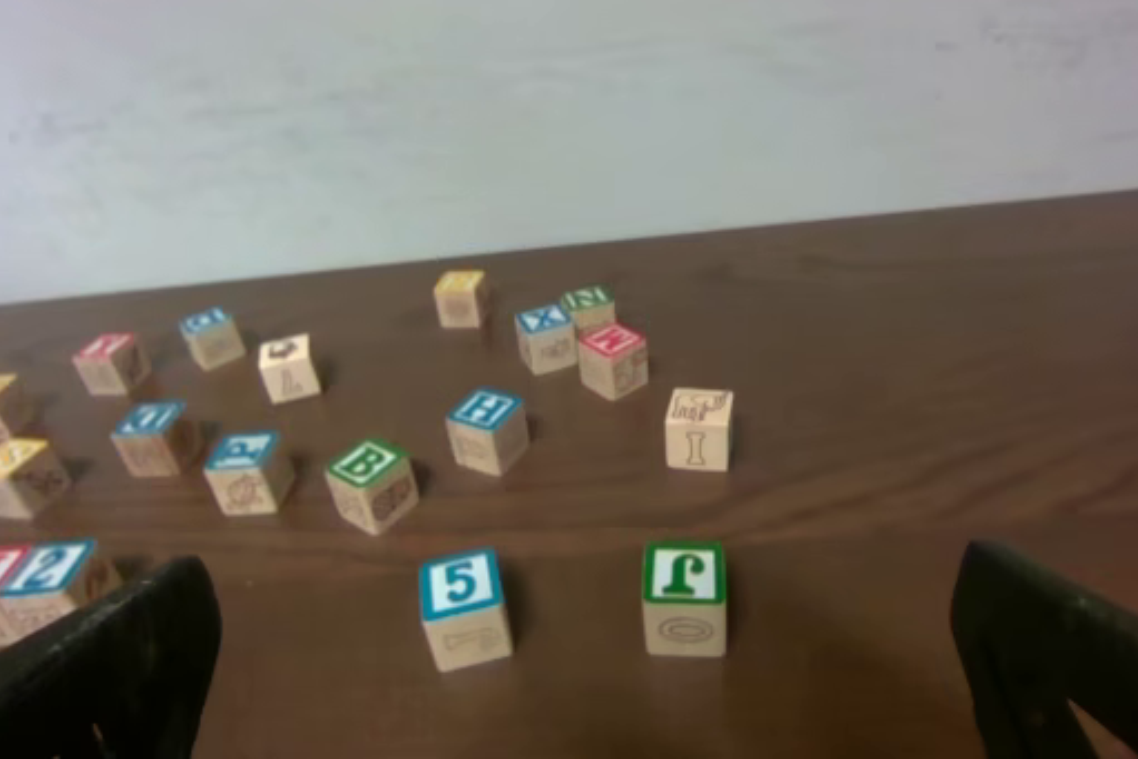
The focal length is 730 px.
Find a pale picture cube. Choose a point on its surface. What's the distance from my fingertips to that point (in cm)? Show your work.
Where the fingertips would meet: pixel (570, 620), depth ≈ 9.5 cm
Pale picture cube: pixel (368, 472), depth ≈ 33.8 cm
Ahead = object depth − fingertip depth = 33.8 − 9.5 = 24.3 cm
Right of the fingertips ≈ -9.5 cm
Down from the fingertips ≈ 2.1 cm
Total distance = √(ahead² + right² + down²) = √(24.3² + (-9.5)² + 2.1²) = 26.2 cm
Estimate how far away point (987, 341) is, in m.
0.438
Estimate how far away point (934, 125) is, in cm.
59.2
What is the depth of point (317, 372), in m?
0.456
